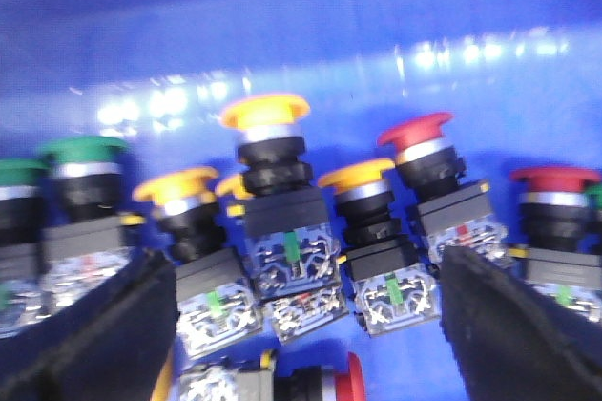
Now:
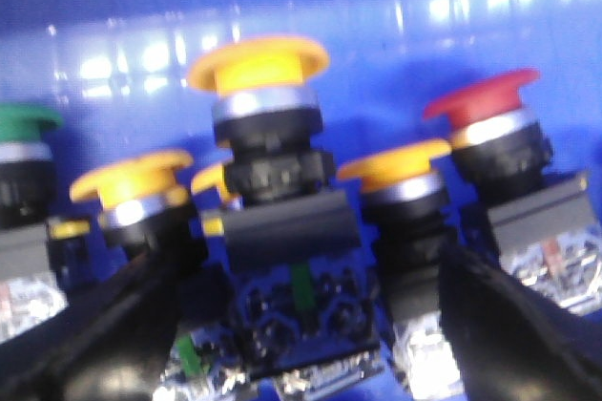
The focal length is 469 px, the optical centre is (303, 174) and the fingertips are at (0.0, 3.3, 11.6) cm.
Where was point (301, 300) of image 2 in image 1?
[290, 255]
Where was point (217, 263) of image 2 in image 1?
[231, 245]
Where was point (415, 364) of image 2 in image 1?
[370, 310]
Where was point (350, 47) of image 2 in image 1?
[327, 96]
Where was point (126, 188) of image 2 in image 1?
[172, 191]
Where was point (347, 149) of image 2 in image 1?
[327, 165]
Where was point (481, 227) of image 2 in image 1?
[415, 217]
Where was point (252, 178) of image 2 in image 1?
[260, 180]
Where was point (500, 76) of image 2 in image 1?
[426, 116]
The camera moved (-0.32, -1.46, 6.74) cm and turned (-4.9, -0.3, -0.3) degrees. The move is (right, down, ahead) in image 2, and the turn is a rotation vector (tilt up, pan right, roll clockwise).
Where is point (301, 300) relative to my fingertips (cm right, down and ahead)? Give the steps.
Match in image 1: (290, 255)
Lens distortion: small
Without the rotation = (290, 255) rotated by (4.9, 0.3, 0.3) degrees = (292, 214)
Parallax in y = 214 - 300 = -86 px
Pixels from centre = 214 - 174 = 40 px
Depth = (focal length * move down - pixels from centre * move ahead) / parallax = (469 * (-1.46) - 40 * 6.74) / (-86) = (-684.74 - 269.6) / (-86) = -954.34 / (-86) = 11.1 cm
Right of the camera = (x - centre x) * depth / focal length = (301 - 303) * 11.1 / 469 = 0.0 cm
Down from the camera = (y - centre y) * depth / focal length = (300 - 174) * 11.1 / 469 = 3.0 cm
Offset = (right, down, depth) - fingertips = (0.0, 3.0, 11.1) - (0.0, 3.3, 11.6) = (0.0, -0.3, -0.5) cm
Is that point where the fingertips would close? yes
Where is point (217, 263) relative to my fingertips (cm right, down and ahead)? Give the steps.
Match in image 1: (231, 245)
Lens distortion: small
Without the rotation = (231, 245) rotated by (4.9, 0.3, 0.3) degrees = (234, 204)
Parallax in y = 204 - 263 = -59 px
Pixels from centre = 204 - 174 = 30 px
Depth = (focal length * move down - pixels from centre * move ahead) / parallax = (469 * (-1.46) - 30 * 6.74) / (-59) = (-684.74 - 202.2) / (-59) = -886.94 / (-59) = 15.0 cm
Right of the camera = (x - centre x) * depth / focal length = (217 - 303) * 15.0 / 469 = -2.8 cm
Down from the camera = (y - centre y) * depth / focal length = (263 - 174) * 15.0 / 469 = 2.8 cm
Offset = (right, down, depth) - fingertips = (-2.8, 2.8, 15.0) - (0.0, 3.3, 11.6) = (-2.8, -0.5, 3.4) cm
Is that point where the fingertips would close? no
